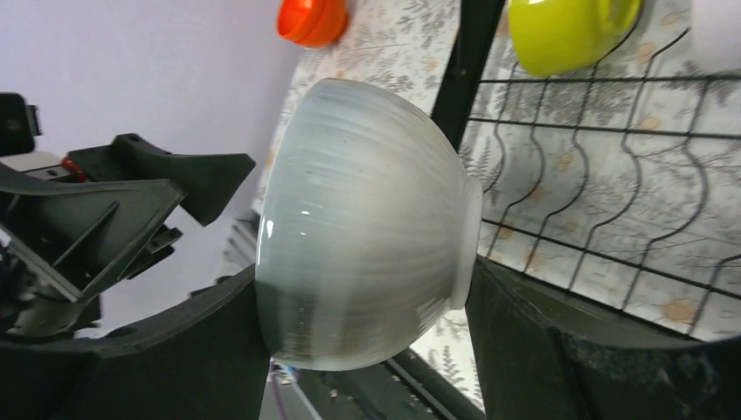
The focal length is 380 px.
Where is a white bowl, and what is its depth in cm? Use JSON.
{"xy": [371, 220], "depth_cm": 10.6}
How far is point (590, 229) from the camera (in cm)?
29.3
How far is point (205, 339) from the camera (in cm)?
8.2
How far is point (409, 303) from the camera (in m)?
0.118
